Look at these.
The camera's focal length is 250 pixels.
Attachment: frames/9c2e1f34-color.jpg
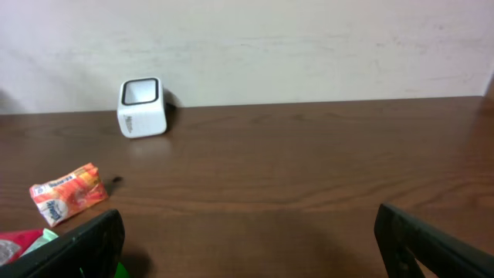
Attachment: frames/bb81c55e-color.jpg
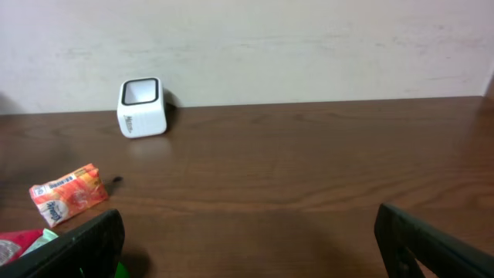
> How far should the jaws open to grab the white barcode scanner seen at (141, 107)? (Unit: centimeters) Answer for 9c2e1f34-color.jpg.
roughly 8.7 cm
